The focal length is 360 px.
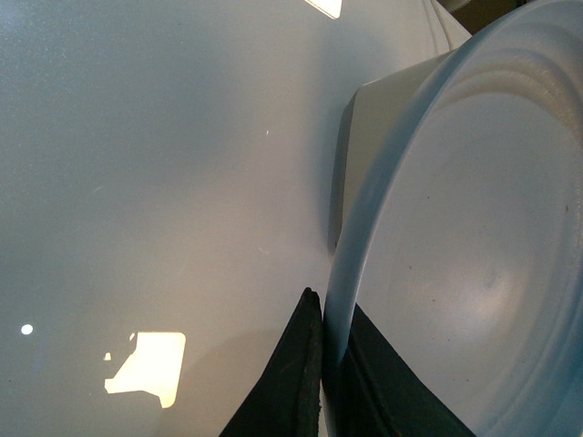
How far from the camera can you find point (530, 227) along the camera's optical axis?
16.4cm

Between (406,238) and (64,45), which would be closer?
(406,238)

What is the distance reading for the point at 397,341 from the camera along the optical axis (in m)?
0.132

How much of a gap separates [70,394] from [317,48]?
455 mm

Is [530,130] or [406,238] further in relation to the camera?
[530,130]

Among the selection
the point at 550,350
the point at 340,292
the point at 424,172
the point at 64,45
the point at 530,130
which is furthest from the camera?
the point at 64,45

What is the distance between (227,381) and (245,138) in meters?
0.258

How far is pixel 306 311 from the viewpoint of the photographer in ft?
0.280

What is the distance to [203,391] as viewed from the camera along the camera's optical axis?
14.20 inches

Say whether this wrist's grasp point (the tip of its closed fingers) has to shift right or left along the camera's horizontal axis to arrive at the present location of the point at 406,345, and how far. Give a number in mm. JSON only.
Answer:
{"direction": "right", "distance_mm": 34}

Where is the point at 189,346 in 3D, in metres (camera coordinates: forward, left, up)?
(0.353, 0.099, -0.120)

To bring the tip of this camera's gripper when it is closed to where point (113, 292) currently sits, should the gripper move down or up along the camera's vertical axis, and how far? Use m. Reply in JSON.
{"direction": "down", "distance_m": 0.039}

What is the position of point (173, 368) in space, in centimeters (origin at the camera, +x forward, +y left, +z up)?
(34.3, 11.1, -13.8)

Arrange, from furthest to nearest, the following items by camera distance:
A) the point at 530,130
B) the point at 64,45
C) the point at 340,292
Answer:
the point at 64,45
the point at 530,130
the point at 340,292

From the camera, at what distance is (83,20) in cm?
30.5

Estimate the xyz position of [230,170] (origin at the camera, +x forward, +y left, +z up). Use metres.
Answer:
(0.386, 0.064, 0.056)

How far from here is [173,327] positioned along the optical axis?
13.59 inches

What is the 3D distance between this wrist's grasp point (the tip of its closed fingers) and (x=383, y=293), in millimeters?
29

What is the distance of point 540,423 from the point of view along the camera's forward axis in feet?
0.589

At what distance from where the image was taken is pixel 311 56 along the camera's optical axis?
18.05 inches

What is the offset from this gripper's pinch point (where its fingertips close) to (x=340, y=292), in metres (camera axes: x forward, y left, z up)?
(-0.020, -0.002, 0.006)

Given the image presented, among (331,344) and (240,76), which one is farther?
(240,76)

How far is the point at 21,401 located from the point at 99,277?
10.4 centimetres

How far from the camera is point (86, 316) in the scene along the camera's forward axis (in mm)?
301

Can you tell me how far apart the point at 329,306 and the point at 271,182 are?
0.341 meters

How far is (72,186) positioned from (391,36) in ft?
1.622

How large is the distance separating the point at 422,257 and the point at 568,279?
117mm
